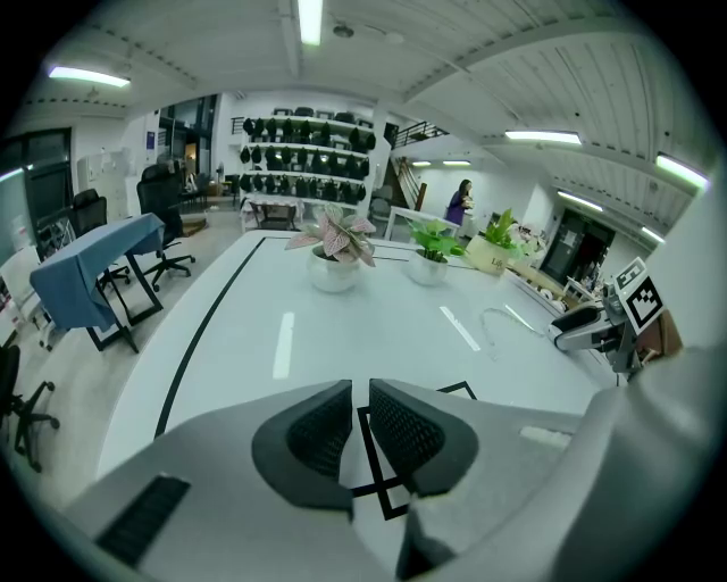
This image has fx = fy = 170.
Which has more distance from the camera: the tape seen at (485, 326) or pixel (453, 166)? pixel (453, 166)
